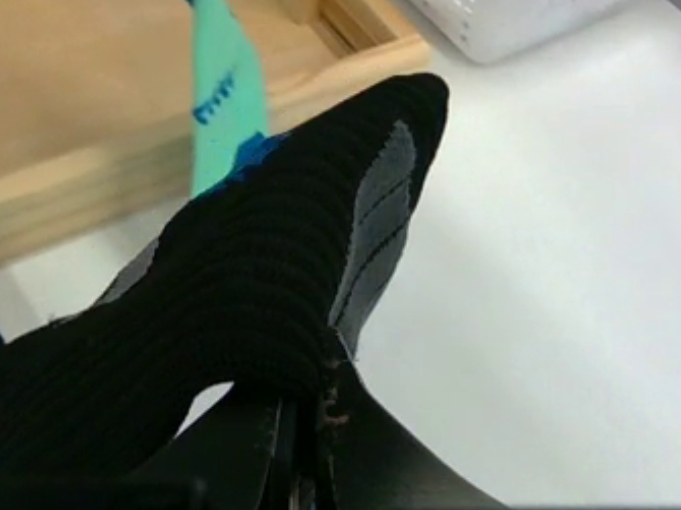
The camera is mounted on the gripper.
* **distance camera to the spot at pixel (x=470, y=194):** 50.0 cm.
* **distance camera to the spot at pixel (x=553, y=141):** 53.8 cm.
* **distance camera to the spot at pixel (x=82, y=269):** 42.2 cm.
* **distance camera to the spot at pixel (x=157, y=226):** 44.7 cm.
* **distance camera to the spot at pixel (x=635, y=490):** 40.8 cm.
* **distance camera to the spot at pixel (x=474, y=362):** 43.3 cm.
